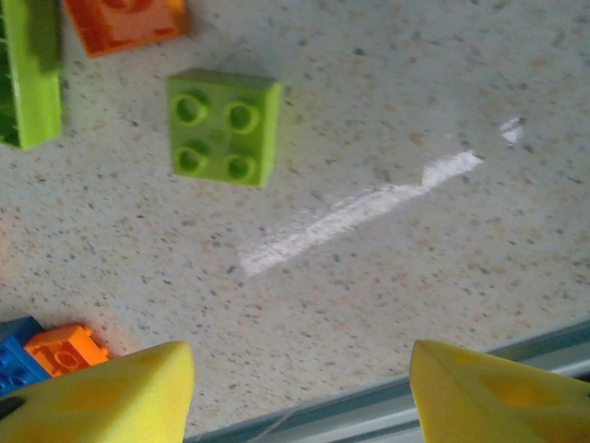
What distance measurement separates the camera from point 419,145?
126 millimetres

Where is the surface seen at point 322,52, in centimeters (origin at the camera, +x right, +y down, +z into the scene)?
(0.8, -5.5, 11.4)

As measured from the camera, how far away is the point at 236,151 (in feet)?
0.372

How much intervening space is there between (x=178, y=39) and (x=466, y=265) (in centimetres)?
13.7

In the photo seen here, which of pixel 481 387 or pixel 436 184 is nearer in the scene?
pixel 481 387

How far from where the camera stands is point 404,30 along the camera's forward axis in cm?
10.9

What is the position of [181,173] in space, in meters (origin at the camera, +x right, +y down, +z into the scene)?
(-0.037, -0.017, 0.117)

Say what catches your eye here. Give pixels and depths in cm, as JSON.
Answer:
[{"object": "lone lime brick", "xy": [226, 126], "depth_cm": 11.0}]

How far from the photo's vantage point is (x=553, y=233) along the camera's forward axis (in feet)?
0.448

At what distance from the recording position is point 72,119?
5.35 inches

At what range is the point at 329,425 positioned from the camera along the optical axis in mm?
220

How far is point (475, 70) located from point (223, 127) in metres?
0.081

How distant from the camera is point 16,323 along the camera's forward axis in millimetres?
196

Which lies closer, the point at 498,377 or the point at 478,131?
the point at 498,377

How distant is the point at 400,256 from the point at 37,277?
7.02 inches

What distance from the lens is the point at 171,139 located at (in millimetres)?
114

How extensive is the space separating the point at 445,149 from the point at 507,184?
0.088ft

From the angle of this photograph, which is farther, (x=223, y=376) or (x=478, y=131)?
(x=223, y=376)
